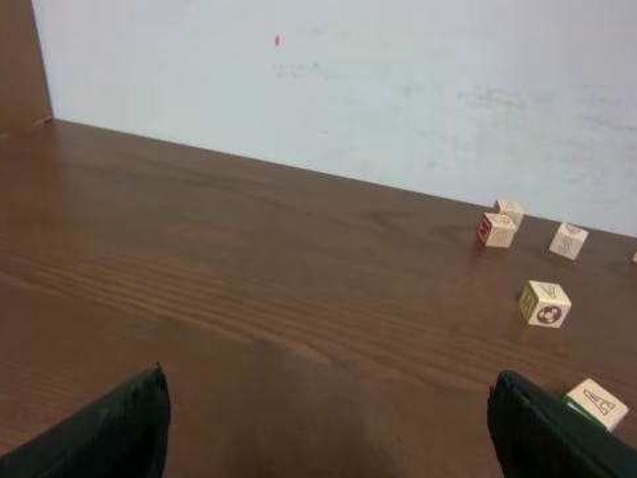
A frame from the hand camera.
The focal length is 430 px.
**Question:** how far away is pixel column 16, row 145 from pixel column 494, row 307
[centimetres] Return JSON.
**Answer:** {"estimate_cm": 63.8}

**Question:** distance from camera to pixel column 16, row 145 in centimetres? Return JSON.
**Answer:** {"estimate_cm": 59.3}

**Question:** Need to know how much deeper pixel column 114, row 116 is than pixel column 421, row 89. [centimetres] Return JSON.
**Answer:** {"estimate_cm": 12.1}

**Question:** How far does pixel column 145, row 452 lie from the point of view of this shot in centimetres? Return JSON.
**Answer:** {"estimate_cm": 8.6}

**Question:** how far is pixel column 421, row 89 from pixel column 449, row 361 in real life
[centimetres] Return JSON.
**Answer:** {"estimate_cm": 34.8}

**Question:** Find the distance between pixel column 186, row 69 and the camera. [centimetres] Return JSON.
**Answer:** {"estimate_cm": 59.3}

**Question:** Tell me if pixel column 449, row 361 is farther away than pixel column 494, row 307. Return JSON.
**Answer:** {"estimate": false}

